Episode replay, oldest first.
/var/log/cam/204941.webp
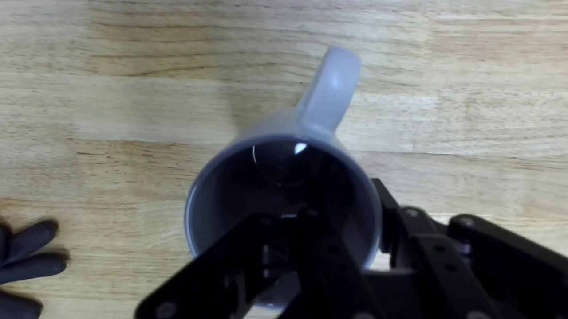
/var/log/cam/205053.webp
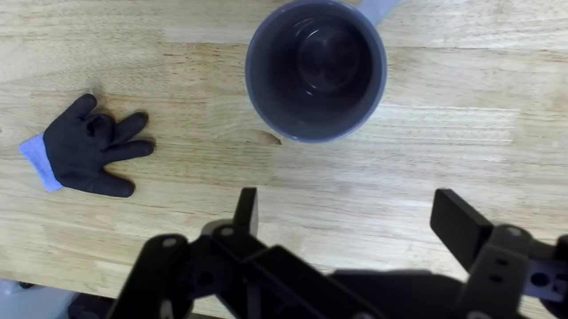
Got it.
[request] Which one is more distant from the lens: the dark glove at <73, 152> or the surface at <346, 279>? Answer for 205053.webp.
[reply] The dark glove at <73, 152>
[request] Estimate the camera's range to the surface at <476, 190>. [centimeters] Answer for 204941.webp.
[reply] 26.4 cm
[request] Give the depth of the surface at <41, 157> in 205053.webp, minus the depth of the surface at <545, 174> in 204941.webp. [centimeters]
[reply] 15.7 cm
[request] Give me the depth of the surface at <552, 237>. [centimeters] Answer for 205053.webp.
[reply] 32.9 cm
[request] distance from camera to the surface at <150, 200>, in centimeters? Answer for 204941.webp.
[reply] 27.8 cm
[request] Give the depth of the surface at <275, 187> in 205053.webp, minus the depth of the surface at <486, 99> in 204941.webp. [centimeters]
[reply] 13.0 cm
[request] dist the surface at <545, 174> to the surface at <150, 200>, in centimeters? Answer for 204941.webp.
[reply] 32.2 cm
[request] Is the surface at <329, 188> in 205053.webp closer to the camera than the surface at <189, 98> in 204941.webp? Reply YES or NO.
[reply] NO
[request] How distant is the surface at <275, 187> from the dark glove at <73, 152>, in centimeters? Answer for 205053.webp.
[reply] 24.6 cm
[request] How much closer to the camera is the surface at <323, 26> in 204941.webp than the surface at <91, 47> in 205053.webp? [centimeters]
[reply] 12.3 cm
